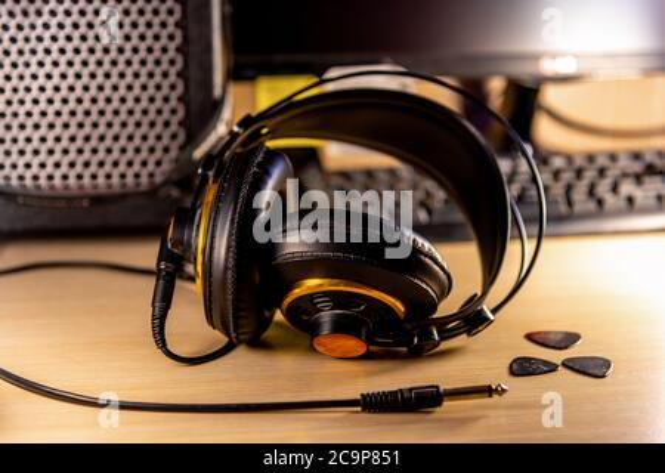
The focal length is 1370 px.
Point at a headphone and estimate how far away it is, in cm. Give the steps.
Location: (353, 263)
Opposite edges: (158, 272), (540, 181)
Apparent size = sqrt((540 - 158)**2 + (272 - 181)**2) = 393 px
Actual size ~ 19.2 cm
Depth = focal length * actual size / apparent size = 1370 * 19.2 / 393 = 66.9 cm
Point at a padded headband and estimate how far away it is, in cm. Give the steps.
Location: (410, 145)
Opposite edges: (291, 101), (507, 204)
Apparent size = sqrt((507 - 291)**2 + (204 - 101)**2) = 239 px
Actual size ~ 13.4 cm
Depth = focal length * actual size / apparent size = 1370 * 13.4 / 239 = 76.8 cm
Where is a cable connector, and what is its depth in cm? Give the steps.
Location: (424, 396)
Opposite edges: (361, 404), (507, 389)
Apparent size = sqrt((507 - 361)**2 + (404 - 389)**2) = 147 px
Actual size ~ 6.7 cm
Depth = focal length * actual size / apparent size = 1370 * 6.7 / 147 = 62.4 cm
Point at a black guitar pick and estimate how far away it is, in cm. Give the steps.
Location: (531, 365)
Opposite edges: (510, 365), (557, 365)
Apparent size = 557 - 510 = 47 px
Actual size ~ 2.3 cm
Depth = focal length * actual size / apparent size = 1370 * 2.3 / 47 = 67.0 cm
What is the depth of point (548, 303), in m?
0.748
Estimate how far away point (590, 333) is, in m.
0.705
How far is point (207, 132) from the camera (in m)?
0.849
